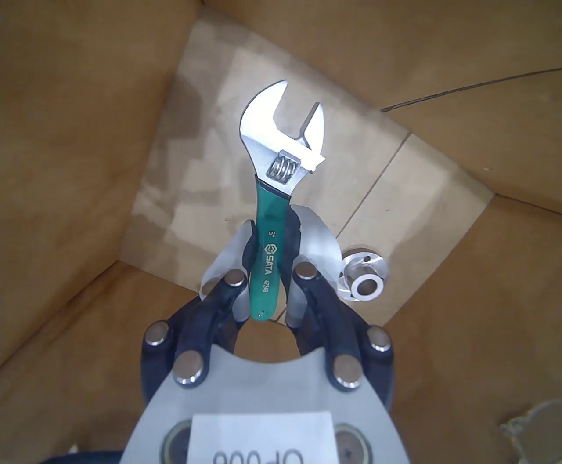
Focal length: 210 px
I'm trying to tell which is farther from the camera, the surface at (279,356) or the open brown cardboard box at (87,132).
surface at (279,356)
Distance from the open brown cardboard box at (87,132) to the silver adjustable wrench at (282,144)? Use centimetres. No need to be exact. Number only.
10
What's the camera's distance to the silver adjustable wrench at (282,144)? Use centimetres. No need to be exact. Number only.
10
